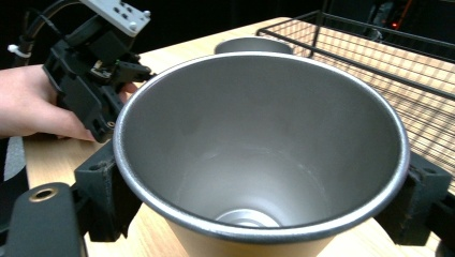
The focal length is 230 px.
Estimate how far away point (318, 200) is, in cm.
10.1
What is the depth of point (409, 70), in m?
0.377
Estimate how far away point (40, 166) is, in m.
0.226
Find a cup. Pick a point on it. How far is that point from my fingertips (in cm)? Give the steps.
Where the fingertips would meet: pixel (245, 141), depth ≈ 11.2 cm
Cup: pixel (258, 161), depth ≈ 12.9 cm
Forward = object depth − fingertip depth = 12.9 − 11.2 = 1.7 cm
Right of the fingertips ≈ 0.8 cm
Down from the fingertips ≈ 1.2 cm
Total distance = √(forward² + right² + down²) = √(1.7² + 0.8² + 1.2²) = 2.2 cm
